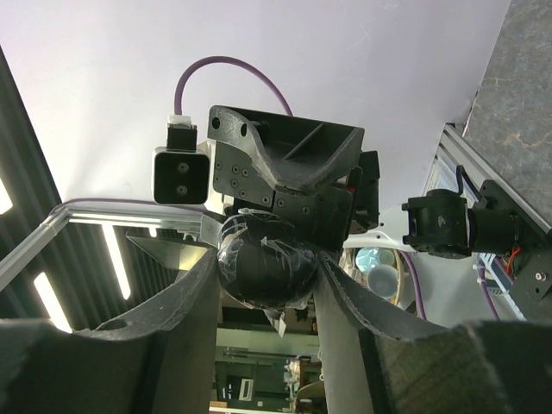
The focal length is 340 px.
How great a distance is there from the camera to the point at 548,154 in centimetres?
42.0

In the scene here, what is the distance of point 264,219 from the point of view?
6.06 inches

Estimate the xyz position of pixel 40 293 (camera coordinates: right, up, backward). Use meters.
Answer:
(-1.949, -0.717, -2.785)

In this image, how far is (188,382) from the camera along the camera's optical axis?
0.07 metres

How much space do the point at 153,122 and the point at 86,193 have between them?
0.954 feet

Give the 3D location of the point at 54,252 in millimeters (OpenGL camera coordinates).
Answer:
(-1876, -380, -2852)

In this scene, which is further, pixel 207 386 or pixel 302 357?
pixel 302 357

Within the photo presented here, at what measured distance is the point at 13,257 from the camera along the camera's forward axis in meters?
0.71

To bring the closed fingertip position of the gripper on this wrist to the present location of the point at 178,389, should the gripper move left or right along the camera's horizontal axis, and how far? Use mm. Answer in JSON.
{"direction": "left", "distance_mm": 17}

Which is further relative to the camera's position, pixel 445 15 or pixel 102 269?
pixel 102 269

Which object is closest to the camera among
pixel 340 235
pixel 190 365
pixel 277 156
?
pixel 190 365

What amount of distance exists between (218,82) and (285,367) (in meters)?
5.00

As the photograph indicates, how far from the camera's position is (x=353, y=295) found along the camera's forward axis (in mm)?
91

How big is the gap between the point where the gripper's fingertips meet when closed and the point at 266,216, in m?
0.02

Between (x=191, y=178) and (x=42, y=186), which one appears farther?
(x=42, y=186)

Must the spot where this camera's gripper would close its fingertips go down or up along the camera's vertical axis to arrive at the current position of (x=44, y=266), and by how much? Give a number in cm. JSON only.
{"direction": "down", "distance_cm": 47.1}

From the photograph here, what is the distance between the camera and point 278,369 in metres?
4.94

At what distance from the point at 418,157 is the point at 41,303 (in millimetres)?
3205

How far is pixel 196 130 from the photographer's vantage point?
10.33 inches

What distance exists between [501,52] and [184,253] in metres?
0.77

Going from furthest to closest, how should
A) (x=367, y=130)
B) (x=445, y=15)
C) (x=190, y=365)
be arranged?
(x=367, y=130) > (x=445, y=15) > (x=190, y=365)

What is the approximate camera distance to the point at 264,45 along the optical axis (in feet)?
2.11

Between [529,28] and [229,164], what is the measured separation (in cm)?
51.0

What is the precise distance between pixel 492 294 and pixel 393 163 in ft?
1.16

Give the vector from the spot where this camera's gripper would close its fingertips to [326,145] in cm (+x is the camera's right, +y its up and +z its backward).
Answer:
(3.2, 5.7, -4.5)

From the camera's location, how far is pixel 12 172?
2.37 meters

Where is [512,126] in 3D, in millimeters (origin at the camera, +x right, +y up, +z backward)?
(353, 121, -494)
